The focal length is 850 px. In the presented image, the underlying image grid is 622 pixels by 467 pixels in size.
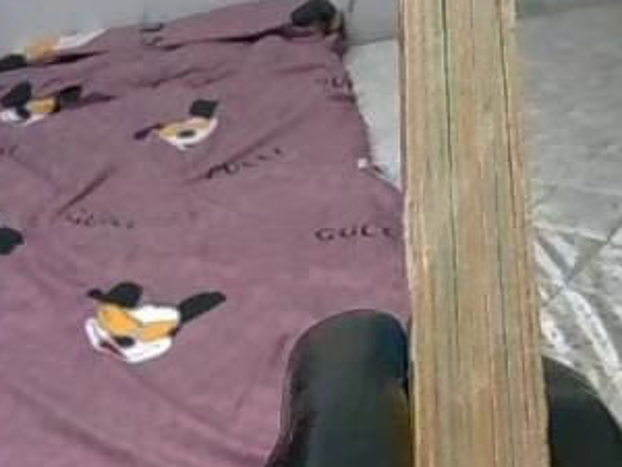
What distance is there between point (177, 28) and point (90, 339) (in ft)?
2.601

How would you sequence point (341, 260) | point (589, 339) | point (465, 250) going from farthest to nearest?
1. point (341, 260)
2. point (589, 339)
3. point (465, 250)

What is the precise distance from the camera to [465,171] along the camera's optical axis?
0.249 ft

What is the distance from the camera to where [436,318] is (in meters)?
0.069

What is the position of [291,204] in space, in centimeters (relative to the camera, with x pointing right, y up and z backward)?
(-2.1, 3.1, -94.4)

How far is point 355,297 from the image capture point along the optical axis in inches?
29.94

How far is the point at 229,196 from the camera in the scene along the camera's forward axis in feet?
3.259

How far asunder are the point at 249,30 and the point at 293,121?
323 mm

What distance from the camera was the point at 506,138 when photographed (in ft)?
0.257

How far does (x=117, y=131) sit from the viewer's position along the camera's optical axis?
121.6 cm

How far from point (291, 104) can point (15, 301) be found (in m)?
0.486

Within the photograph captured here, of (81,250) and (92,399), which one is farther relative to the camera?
(81,250)

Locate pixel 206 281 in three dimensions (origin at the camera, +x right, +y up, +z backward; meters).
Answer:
(-0.102, -0.048, -0.840)

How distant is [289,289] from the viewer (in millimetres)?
797

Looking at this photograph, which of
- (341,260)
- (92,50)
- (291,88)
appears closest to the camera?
(341,260)

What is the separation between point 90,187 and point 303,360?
1023mm

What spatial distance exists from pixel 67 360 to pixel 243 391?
18.2 centimetres

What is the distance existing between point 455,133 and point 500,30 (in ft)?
0.043

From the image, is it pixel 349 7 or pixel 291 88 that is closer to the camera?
pixel 291 88

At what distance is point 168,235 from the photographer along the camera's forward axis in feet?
3.071

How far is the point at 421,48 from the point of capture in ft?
0.271

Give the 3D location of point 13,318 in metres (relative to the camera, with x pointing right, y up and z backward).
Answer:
(-0.288, -0.084, -0.842)

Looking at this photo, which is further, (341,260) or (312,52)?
(312,52)
